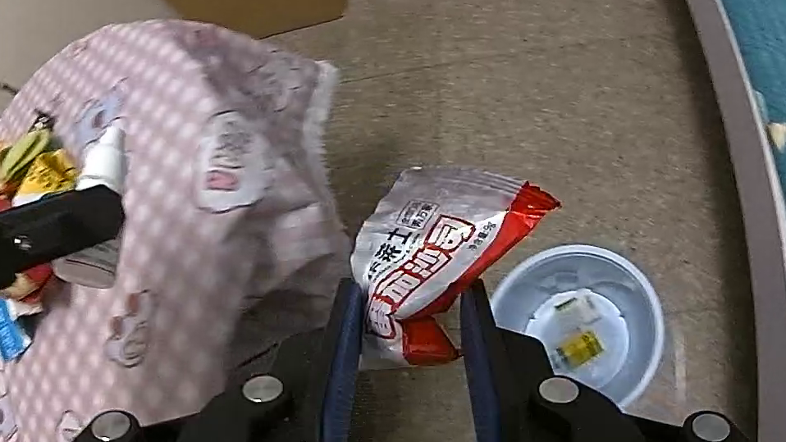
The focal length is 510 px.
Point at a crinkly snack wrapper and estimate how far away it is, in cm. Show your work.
Position in the image: (432, 270)
Endpoints: (377, 339), (491, 173)
Size in the image = √((491 − 377)² + (339 − 173)²) = 201 px
Actual size ≈ 4.9 cm
Depth = focal length × actual size ÷ size in the image = 510 × 4.9 ÷ 201 = 12.4 cm
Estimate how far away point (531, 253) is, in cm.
92.8
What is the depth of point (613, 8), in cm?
106.2
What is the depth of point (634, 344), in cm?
72.7
